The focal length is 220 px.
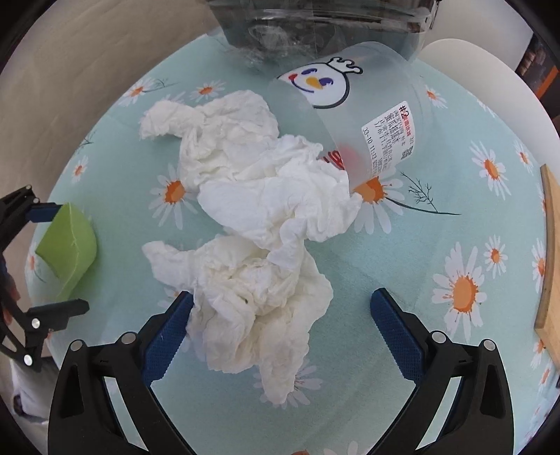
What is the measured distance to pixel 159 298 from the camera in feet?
0.398

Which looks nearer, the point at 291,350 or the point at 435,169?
the point at 291,350

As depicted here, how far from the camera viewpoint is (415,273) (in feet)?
0.368

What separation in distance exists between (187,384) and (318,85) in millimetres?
177

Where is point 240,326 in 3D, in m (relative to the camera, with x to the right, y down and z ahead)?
(-0.017, 0.040, 0.086)

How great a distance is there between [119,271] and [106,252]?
0.025m

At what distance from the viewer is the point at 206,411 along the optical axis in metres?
0.098

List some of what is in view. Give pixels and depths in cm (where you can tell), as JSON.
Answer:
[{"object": "wooden board", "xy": [550, 265]}, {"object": "clear bag", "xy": [315, 25]}, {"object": "frosted plastic cup", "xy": [350, 116], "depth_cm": 7.2}]

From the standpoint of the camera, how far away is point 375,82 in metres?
0.068

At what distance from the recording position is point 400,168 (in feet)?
0.433

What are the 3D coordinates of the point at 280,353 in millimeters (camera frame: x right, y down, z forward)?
(0, 57, 90)

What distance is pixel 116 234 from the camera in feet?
0.450

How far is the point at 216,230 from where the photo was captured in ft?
0.427

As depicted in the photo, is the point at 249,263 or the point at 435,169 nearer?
the point at 249,263

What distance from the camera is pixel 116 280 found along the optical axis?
12.7 cm

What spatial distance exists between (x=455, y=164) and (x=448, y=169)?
0.013m

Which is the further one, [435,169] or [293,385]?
[435,169]

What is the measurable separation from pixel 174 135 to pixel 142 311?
14.4cm
